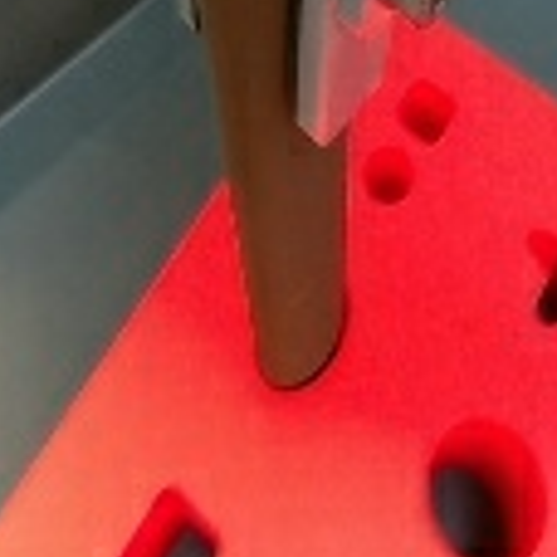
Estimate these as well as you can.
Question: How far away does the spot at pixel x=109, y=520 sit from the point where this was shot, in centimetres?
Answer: 23.9cm

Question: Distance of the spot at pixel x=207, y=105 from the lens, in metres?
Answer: 0.342m

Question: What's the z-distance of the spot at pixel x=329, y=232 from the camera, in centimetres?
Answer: 19.0cm

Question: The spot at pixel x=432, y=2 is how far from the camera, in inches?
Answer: 4.3in

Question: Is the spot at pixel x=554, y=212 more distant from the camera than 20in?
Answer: No

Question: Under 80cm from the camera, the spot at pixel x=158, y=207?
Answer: Yes

